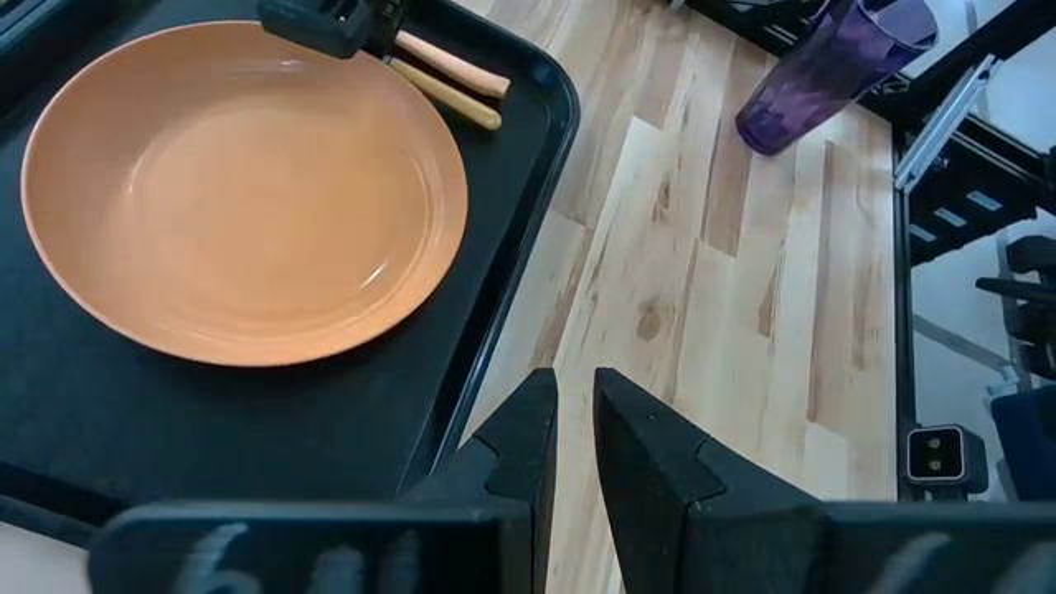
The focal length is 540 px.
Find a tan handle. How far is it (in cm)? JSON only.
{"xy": [449, 96], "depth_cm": 43.4}
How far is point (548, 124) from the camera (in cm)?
46.8
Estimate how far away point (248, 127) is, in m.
0.372
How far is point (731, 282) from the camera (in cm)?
47.1
